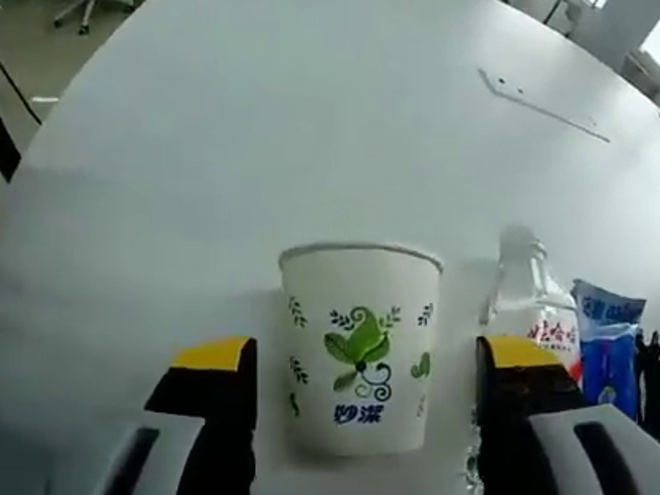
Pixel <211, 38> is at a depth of 10.5 inches.
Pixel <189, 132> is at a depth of 8.3 inches.
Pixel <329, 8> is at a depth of 13.8 inches.
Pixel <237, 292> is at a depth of 6.8 inches.
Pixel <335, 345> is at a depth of 4.5 inches.
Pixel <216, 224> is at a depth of 7.3 inches.
